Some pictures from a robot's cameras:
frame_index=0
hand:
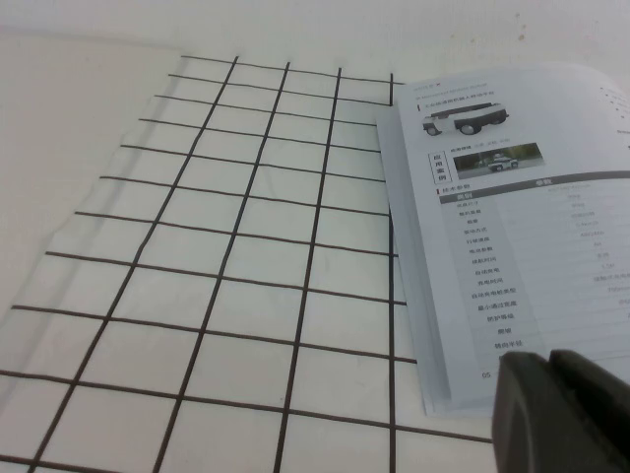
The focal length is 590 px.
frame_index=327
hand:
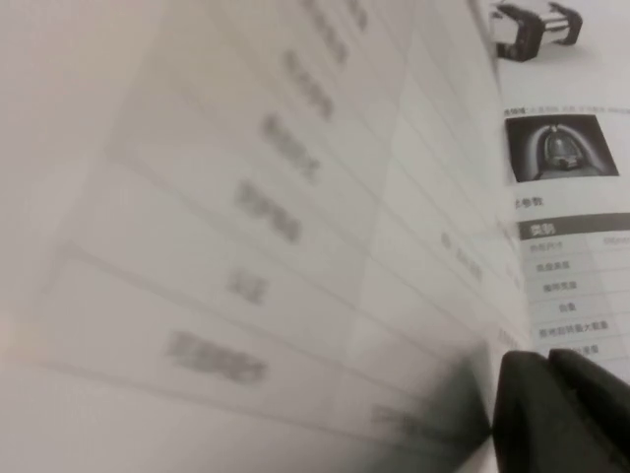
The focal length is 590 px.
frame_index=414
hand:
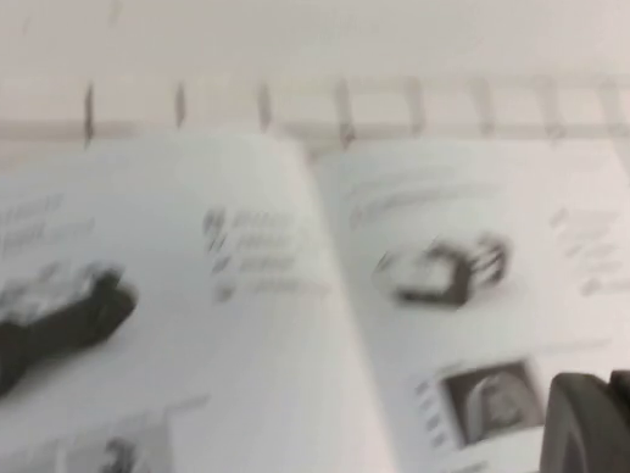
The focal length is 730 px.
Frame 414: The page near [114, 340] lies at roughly 31.7 cm from the camera.
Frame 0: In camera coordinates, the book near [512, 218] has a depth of 34.6 cm.
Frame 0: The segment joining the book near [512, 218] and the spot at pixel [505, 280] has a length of 4.9 cm.
